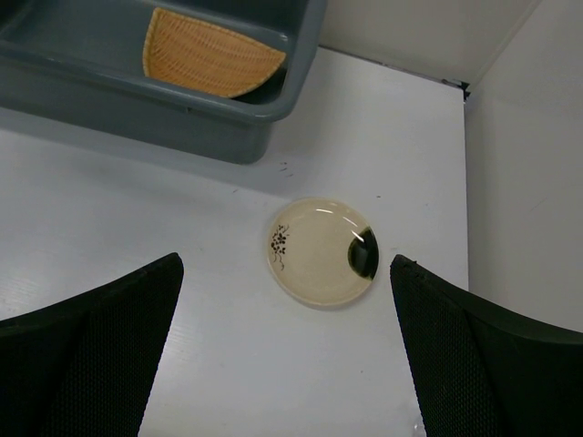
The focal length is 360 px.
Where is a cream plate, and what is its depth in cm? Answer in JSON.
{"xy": [321, 251], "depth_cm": 47.5}
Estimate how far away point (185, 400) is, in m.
0.38
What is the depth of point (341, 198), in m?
0.53
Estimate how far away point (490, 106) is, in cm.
62.4
